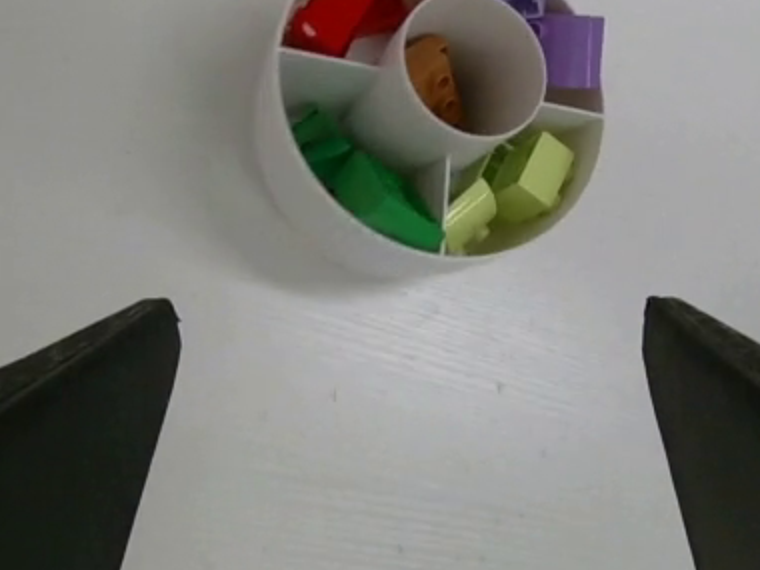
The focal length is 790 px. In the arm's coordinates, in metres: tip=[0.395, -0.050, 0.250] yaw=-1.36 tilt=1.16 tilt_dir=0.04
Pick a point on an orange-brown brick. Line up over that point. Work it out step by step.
Orange-brown brick: at (435, 79)
Spot straight below the gripper: (237, 379)
Gap right in the image: about 0.065 m
Gap up in the image: about 0.122 m
Image right, in the arm's axes = (cos(yaw), sin(yaw)) = (cos(-1.36), sin(-1.36)) = (0.209, -0.978)
Image up, in the arm's axes = (-sin(yaw), cos(yaw)) = (0.978, 0.209)
Move = gap right * image right + gap up * image up = 0.065 * (0.209, -0.978) + 0.122 * (0.978, 0.209) = (0.133, -0.038) m
Target = tip + move = (0.395, -0.050) + (0.133, -0.038) = (0.528, -0.088) m
Length of the move = sqrt(0.133^2 + (-0.038)^2) = 0.138 m
Lined up already (within 0.02 m)? 0.138 >= 0.02, so no
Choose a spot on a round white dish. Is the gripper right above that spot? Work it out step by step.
Round white dish: at (361, 255)
Spot straight below the gripper: (237, 379)
Gap right in the image: about 0.041 m
Gap up in the image: about 0.049 m
Image right, in the arm's axes = (cos(yaw), sin(yaw)) = (cos(-1.36), sin(-1.36)) = (0.209, -0.978)
Image up, in the arm's axes = (-sin(yaw), cos(yaw)) = (0.978, 0.209)
Move = gap right * image right + gap up * image up = 0.041 * (0.209, -0.978) + 0.049 * (0.978, 0.209) = (0.056, -0.030) m
Target = tip + move = (0.395, -0.050) + (0.056, -0.030) = (0.451, -0.080) m
Length of the move = sqrt(0.056^2 + (-0.030)^2) = 0.064 m
Lined up (within 0.02 m)? 0.064 >= 0.02, so no
